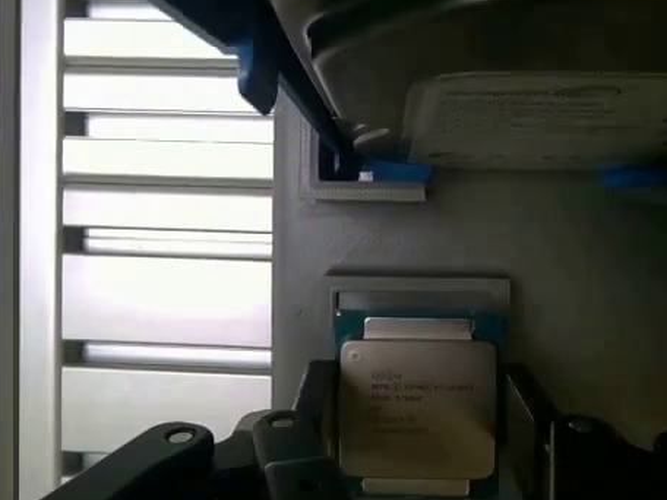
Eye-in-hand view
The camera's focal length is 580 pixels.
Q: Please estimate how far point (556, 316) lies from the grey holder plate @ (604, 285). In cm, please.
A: 1.8 centimeters
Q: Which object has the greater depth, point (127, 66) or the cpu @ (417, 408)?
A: point (127, 66)
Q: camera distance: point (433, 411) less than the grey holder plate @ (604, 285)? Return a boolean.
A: true
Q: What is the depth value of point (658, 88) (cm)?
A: 6.6 centimeters
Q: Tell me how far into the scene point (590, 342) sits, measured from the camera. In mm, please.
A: 182 millimeters
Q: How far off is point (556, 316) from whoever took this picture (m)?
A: 0.182 meters
